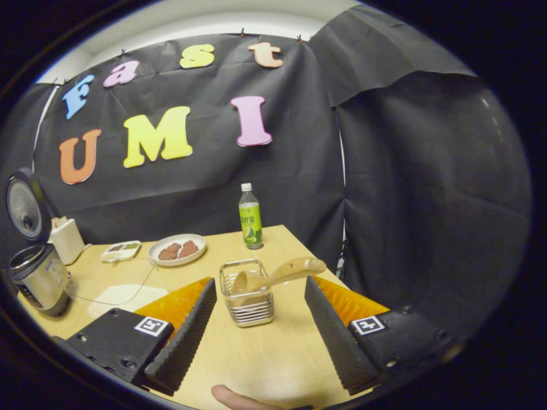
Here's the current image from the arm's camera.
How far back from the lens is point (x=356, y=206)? Around 86.9 cm.
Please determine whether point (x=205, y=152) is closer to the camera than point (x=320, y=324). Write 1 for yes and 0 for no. 0
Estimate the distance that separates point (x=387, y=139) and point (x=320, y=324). Around 78.9 cm.
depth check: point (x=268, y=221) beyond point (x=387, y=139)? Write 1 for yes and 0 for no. 1
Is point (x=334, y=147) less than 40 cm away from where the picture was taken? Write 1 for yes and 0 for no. 0
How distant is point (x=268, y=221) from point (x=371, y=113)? Around 76.1 cm.
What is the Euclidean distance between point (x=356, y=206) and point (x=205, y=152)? Around 79.4 cm.
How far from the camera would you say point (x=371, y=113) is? Around 63.1 cm.
